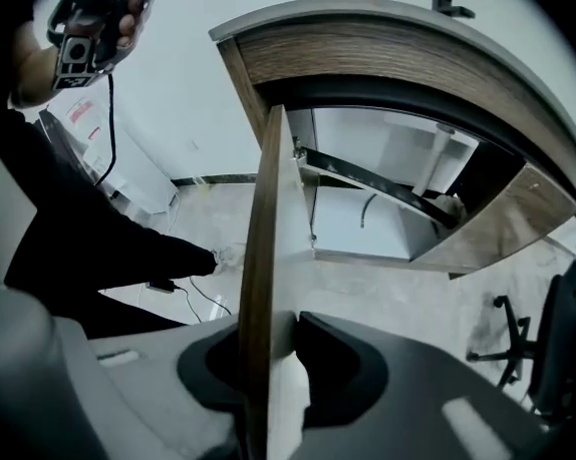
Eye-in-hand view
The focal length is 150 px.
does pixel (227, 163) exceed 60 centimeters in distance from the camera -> yes
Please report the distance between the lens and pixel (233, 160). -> 92 centimeters
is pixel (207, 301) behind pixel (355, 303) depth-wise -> yes
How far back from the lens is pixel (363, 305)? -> 57 centimeters
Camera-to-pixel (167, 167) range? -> 107 centimeters
